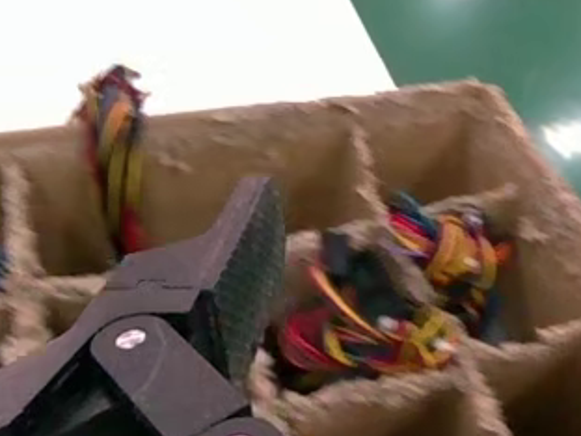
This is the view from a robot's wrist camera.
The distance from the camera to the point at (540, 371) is 431 millimetres.
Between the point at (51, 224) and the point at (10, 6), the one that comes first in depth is the point at (51, 224).
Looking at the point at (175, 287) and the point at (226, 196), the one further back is the point at (226, 196).
